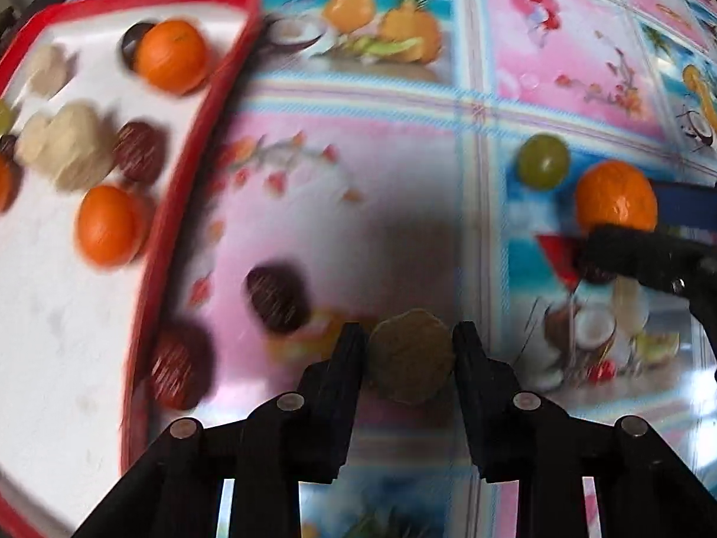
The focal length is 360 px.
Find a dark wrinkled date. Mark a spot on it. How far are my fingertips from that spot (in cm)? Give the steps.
Where the fingertips would meet: at (407, 333), depth ≈ 13.1 cm
Dark wrinkled date: at (276, 287), depth ≈ 11.8 cm
Forward = object depth - fingertip depth = 11.8 - 13.1 = -1.3 cm
Right of the fingertips ≈ -4.5 cm
Down from the fingertips ≈ -1.8 cm
Distance = √(forward² + right² + down²) = √((-1.3)² + (-4.5)² + (-1.8)²) = 5.0 cm
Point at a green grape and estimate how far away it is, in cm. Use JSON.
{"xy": [544, 154], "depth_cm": 14.4}
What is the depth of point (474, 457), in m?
0.075
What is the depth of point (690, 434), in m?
0.141
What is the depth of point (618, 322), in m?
0.151
